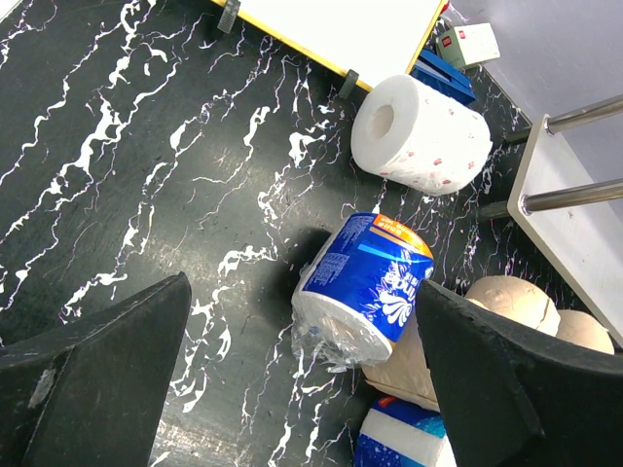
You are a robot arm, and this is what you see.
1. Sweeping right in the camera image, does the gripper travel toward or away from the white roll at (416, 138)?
Toward
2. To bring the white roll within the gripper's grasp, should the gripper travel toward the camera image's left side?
No
